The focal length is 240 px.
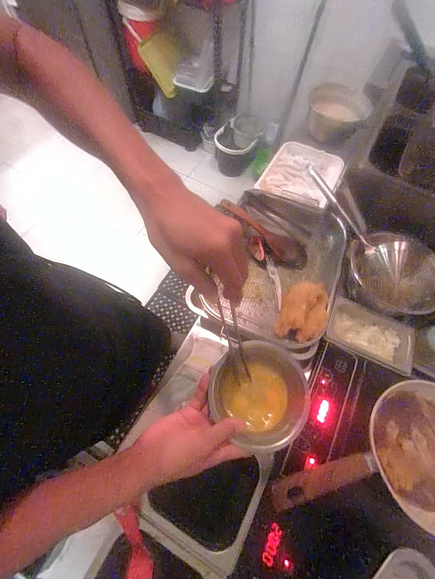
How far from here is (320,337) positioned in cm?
47.8

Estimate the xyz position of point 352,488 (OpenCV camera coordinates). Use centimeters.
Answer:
(20.5, 30.3, 37.2)

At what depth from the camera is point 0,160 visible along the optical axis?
319mm

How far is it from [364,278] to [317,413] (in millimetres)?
303

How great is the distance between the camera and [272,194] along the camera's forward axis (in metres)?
0.659

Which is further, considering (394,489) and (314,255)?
(314,255)

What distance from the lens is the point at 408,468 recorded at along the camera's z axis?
0.386 metres

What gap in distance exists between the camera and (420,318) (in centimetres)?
48.9

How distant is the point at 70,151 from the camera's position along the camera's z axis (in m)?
0.321

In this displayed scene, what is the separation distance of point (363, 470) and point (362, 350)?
0.699 feet

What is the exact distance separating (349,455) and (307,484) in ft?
0.264

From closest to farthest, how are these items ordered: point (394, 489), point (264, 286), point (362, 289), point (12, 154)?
point (12, 154)
point (394, 489)
point (362, 289)
point (264, 286)

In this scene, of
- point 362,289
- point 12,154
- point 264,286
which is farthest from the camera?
point 264,286

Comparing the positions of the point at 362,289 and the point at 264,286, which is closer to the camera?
the point at 362,289

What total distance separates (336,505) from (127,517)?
12.20 inches

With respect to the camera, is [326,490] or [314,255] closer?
[326,490]

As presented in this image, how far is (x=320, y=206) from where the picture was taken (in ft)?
2.077

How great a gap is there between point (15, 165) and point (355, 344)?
2.138 ft

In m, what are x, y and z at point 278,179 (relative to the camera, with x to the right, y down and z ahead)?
(0.182, -0.327, 0.728)

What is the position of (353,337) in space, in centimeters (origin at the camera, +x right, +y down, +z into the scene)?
(28.6, 10.0, 51.3)

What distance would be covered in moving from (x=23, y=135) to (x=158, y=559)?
1.951 feet

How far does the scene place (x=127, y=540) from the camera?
1.163 feet

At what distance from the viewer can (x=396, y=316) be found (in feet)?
1.659
